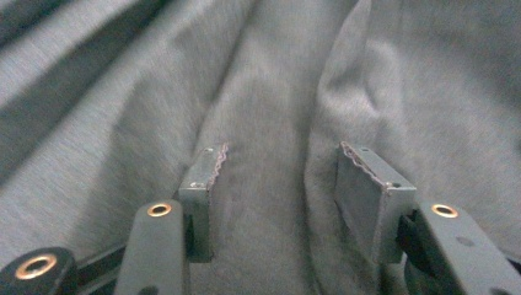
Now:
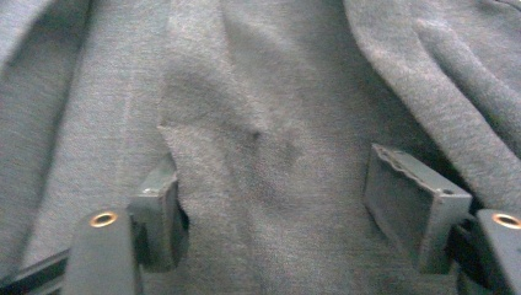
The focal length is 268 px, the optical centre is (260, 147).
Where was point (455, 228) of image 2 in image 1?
on the gripper
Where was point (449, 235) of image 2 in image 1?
on the gripper
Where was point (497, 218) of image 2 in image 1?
on the gripper
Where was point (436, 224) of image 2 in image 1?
moved
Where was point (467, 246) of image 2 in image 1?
on the gripper
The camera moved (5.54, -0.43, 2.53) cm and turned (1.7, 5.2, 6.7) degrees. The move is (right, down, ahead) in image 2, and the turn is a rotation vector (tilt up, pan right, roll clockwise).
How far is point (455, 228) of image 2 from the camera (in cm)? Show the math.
Same point in image 1: it moves with the camera, so can't triangulate
Depth by eye ≈ 6.5 cm
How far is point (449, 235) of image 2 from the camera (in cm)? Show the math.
Same point in image 1: it moves with the camera, so can't triangulate
Depth by eye ≈ 6.7 cm
